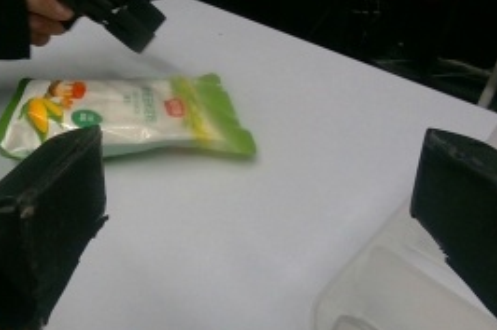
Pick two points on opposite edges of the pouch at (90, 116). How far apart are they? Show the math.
Actual size ≈ 21.2 cm
Opposite edges: (0, 117), (236, 115)
Size in pixels = √((236 − 0)² + (117 − 115)²) = 236 px
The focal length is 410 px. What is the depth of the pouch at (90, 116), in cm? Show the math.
Distance from the camera = focal length × actual size / size in pixels = 410 × 21.2 / 236 = 36.8 cm
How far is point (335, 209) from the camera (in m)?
0.321
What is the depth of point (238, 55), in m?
0.557
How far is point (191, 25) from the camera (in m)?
0.644
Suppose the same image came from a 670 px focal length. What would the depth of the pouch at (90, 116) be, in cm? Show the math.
Distance from the camera = focal length × actual size / size in pixels = 670 × 21.2 / 236 = 60.2 cm
